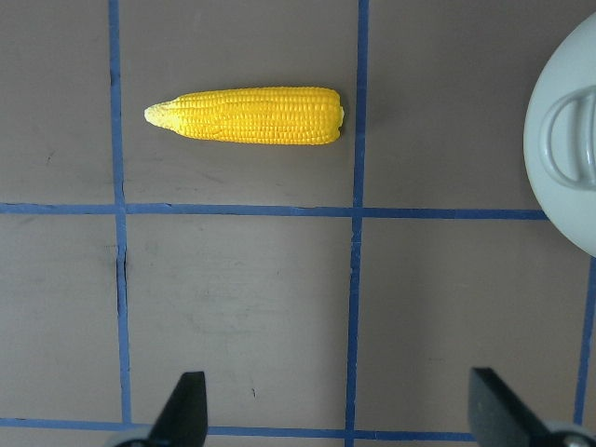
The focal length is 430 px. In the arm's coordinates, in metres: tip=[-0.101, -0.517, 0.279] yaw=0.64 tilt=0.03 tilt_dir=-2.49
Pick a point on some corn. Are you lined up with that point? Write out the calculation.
Corn: at (248, 116)
Going straight down, the gripper lands at: (322, 252)
Offset right in the picture ≈ -0.066 m
Offset up in the picture ≈ 0.129 m
Picture right, in the arm's axes = (cos(yaw), sin(yaw)) = (cos(0.64), sin(0.64)) = (0.802, 0.597)
Picture up, in the arm's axes = (-sin(yaw), cos(yaw)) = (-0.597, 0.802)
Move = offset right × picture right + offset up × picture up = -0.066 × (0.802, 0.597) + 0.129 × (-0.597, 0.802) = (-0.130, 0.064) m
Target = tip + move = (-0.101, -0.517) + (-0.130, 0.064) = (-0.231, -0.453) m
Length of the move = √((-0.130)² + 0.064²) = 0.145 m
Lined up (within 0.02 m)? 0.145 ≥ 0.02, so no
